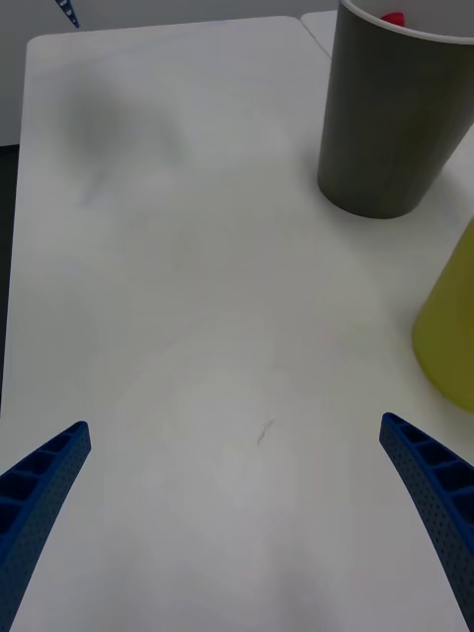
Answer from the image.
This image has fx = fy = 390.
<question>Let me know the depth of the green bin at 448,336. (Unit: cm) Format: JSON</question>
<answer>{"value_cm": 36}</answer>
<question>Compute the depth of the gray bin at 395,118 in camera coordinates. (Unit: cm) Format: JSON</question>
<answer>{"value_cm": 41}</answer>
<question>checking depth order, the surface at 402,415 or the surface at 105,174 nearer the camera? Format: JSON</question>
<answer>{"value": "surface at 402,415"}</answer>
<question>what is distance of the surface at 226,521 to the camera
(Unit: cm) Format: JSON</question>
<answer>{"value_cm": 32}</answer>
